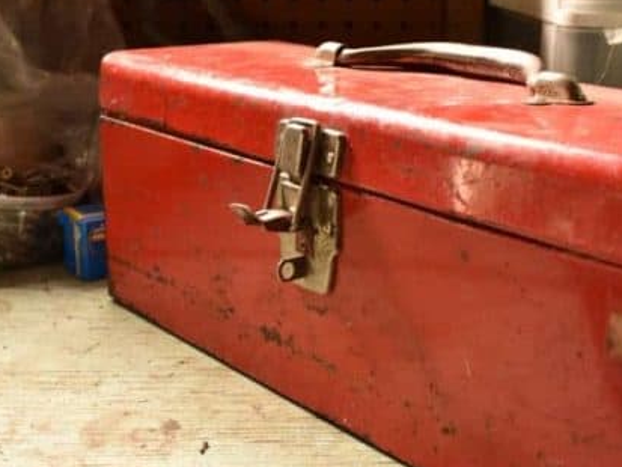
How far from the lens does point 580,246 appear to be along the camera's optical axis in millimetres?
470

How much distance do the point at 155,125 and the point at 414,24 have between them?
0.44 meters

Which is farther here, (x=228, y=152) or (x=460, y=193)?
(x=228, y=152)

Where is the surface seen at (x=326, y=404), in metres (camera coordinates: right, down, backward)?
(0.01, 0.11, -0.64)

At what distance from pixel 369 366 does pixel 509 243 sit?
0.46 feet

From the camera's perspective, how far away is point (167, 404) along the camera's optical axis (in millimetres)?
653

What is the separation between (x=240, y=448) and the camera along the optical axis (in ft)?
1.98

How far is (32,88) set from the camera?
98 centimetres

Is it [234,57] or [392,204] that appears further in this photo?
[234,57]

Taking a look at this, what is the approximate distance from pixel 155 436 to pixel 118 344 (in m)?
0.15

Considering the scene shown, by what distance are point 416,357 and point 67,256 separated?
0.44 meters

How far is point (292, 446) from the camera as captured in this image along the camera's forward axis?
1.99 ft

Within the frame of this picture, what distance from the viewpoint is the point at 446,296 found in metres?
0.54

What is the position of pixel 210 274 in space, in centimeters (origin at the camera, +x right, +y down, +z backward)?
(-7, 3, -71)

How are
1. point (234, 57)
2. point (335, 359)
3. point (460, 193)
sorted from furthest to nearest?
point (234, 57)
point (335, 359)
point (460, 193)

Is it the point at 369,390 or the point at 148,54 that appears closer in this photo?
the point at 369,390

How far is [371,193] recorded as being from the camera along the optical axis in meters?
0.57

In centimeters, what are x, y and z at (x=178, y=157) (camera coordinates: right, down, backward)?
(-10, -6, -72)

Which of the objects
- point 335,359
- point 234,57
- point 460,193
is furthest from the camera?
point 234,57

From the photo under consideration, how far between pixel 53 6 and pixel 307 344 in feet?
1.89

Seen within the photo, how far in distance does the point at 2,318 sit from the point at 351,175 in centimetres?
36

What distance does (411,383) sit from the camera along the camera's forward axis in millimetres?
574

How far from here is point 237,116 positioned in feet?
2.15
